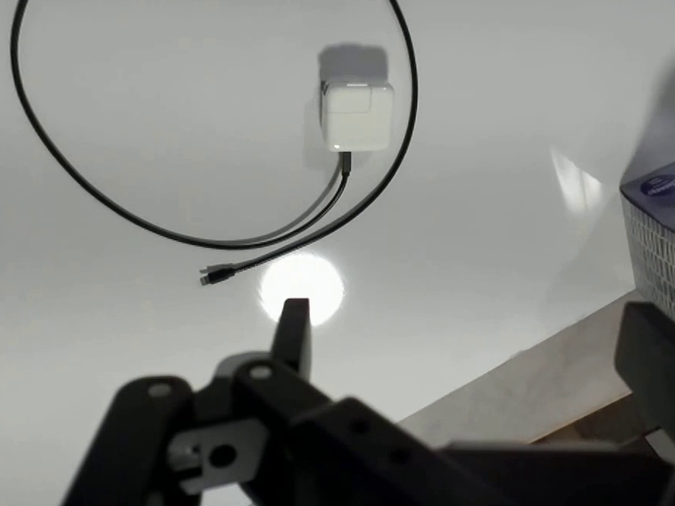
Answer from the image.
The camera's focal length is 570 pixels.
### I'm checking: pixel (578, 59) further than 200 millimetres from the camera?
Yes

### How much distance lies between pixel (32, 313) and pixel (578, 59), point to point in millimetres? A rough figure will do. Leave out the unit.
450

### Depth-wise, pixel (252, 84) or pixel (379, 297): which comes first?
pixel (252, 84)

### So is pixel (437, 50) further from the camera than 900 millimetres, would you say?
No

### Could you tell me how far apart pixel (269, 317) and pixel (437, 50) really are in millimetres? A rough figure will do. Leave out the unit.
248

### How far does the camera sit from pixel (646, 266) in millimetres? A rough figure will do. Leave out the unit.
463

### What distance is pixel (269, 317) from the camera at in millimetres? A rough figure will do. Leave out the unit.
479

### Could you tell me how far apart pixel (379, 297) and pixel (646, 266) really are in millimetres? A rough figure will do. Leave out the unit.
225

